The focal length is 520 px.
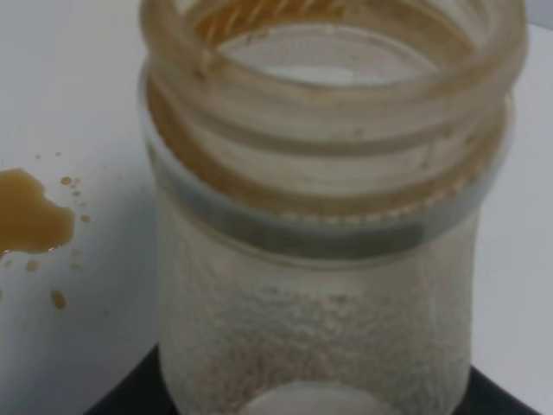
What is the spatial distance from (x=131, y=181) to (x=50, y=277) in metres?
0.048

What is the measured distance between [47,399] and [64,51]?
158 millimetres

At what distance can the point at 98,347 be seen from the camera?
0.163 meters

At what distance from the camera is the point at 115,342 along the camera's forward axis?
6.45 inches

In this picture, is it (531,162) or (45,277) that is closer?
(45,277)

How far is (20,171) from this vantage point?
198 mm

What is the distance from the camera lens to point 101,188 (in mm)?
198

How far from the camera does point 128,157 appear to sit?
21.0 cm

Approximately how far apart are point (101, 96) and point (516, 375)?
0.634 feet

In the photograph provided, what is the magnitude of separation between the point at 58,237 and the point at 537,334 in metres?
0.171

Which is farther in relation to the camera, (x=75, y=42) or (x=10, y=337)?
(x=75, y=42)

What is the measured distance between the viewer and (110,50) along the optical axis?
0.809 ft

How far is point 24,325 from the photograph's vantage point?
0.163 meters

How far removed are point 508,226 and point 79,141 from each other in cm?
17.6

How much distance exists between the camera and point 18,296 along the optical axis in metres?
0.168

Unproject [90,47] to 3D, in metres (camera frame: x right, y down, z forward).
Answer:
(-0.087, -0.075, 0.246)

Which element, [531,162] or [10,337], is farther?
[531,162]

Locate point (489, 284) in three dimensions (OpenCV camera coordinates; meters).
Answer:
(0.078, 0.028, 0.197)

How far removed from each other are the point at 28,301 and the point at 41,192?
0.145 ft

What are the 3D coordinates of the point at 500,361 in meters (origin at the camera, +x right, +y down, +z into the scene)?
(0.075, 0.052, 0.179)

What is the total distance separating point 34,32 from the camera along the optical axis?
24.7cm
